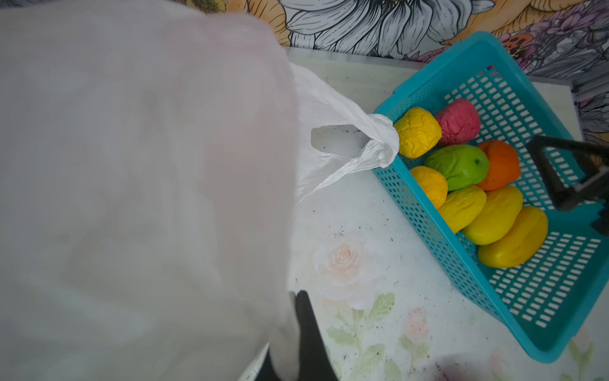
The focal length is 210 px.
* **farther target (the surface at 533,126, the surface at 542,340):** surface at 533,126
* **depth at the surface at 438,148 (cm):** 38.1
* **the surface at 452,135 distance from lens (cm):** 34.5
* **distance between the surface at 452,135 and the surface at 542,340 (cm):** 27.1
